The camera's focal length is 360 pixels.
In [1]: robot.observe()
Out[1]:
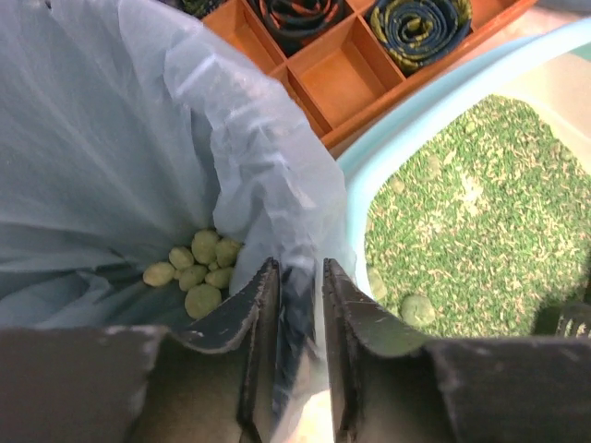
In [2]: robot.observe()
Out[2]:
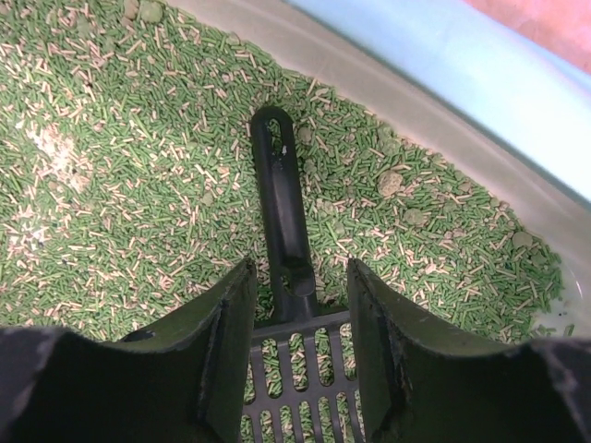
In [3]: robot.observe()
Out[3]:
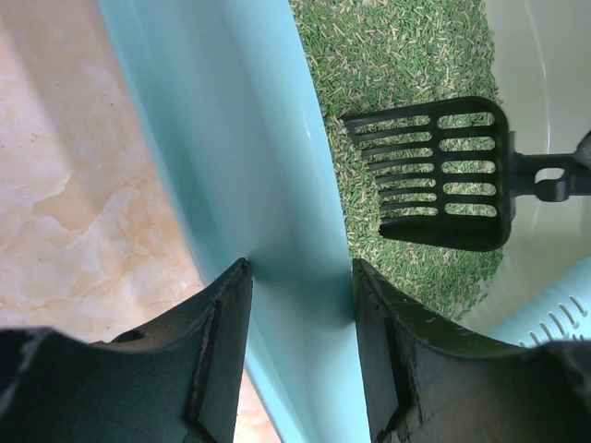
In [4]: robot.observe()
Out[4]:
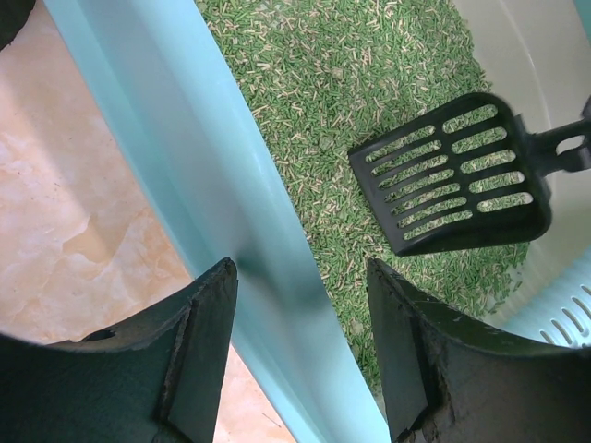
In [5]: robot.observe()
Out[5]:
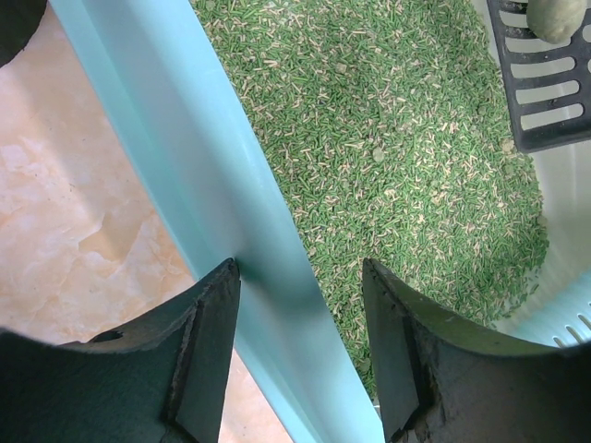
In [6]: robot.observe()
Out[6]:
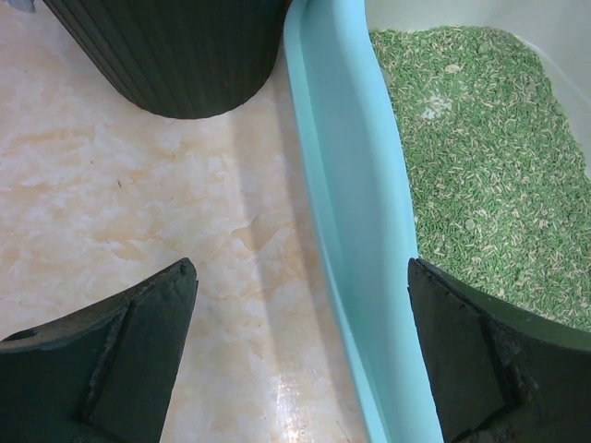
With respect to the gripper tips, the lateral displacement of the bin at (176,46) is 3.6 inches left.
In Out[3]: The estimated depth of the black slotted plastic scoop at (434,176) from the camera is 9.4 inches.
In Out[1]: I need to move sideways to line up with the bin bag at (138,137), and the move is 3.7 inches left.
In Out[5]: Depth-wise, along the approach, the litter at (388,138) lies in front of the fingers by 5.8 inches.
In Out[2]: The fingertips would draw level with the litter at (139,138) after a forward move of 3.2 inches.
